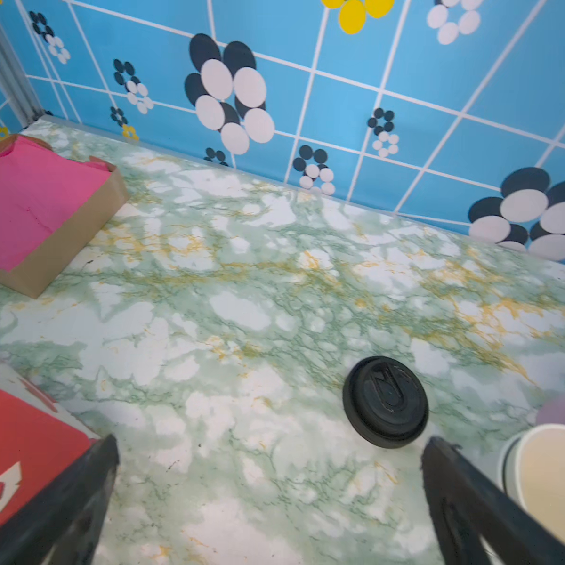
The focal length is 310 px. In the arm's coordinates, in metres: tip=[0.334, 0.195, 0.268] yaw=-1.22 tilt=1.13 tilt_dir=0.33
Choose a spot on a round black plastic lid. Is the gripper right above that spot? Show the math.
Round black plastic lid: pixel (385, 401)
Where the gripper would land: (251, 509)
Gap right in the picture ~ 0.137 m
Gap up in the picture ~ 0.086 m
Picture right, in the arm's axes = (cos(yaw), sin(yaw)) = (cos(-1.22), sin(-1.22)) = (0.344, -0.939)
Picture up, in the arm's axes = (-sin(yaw), cos(yaw)) = (0.939, 0.344)
Move = gap right * picture right + gap up * picture up = 0.137 * (0.344, -0.939) + 0.086 * (0.939, 0.344) = (0.128, -0.099) m
Target = tip + move = (0.334, 0.195) + (0.128, -0.099) = (0.462, 0.096) m
Length of the move = sqrt(0.128**2 + (-0.099)**2) = 0.162 m
Lined up (within 0.02 m)? 0.162 >= 0.02, so no
